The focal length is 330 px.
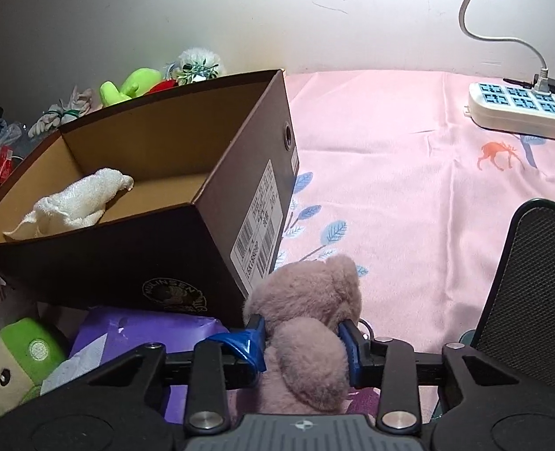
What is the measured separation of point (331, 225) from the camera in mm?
283

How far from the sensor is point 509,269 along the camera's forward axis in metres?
0.100

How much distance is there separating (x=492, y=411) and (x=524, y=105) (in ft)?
1.398

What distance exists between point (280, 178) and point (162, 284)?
13.9cm

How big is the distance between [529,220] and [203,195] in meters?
0.141

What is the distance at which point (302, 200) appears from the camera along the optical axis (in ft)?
1.036

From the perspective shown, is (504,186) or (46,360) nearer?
(46,360)

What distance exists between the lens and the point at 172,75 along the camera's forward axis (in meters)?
0.594

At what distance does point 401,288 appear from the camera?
0.716 feet

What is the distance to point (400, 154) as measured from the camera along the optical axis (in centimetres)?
33.3

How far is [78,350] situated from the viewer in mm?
161

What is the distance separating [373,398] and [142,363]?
0.138 meters

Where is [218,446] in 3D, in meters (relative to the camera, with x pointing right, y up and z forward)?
(-0.011, -0.038, 0.047)

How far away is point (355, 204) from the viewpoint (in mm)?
294

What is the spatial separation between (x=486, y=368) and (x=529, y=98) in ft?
1.444

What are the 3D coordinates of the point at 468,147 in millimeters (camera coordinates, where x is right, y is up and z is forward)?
(212, 90, 318)

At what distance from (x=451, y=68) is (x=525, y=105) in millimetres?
209

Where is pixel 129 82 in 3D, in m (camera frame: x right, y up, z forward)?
(-0.316, 0.303, 0.601)

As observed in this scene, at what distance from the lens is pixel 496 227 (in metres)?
0.232

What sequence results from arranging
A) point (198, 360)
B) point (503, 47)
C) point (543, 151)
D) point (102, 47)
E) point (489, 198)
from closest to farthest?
point (198, 360)
point (489, 198)
point (543, 151)
point (503, 47)
point (102, 47)

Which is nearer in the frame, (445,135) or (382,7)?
(445,135)

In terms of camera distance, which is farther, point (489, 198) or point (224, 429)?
point (489, 198)

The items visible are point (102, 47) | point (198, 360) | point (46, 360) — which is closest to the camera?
point (198, 360)
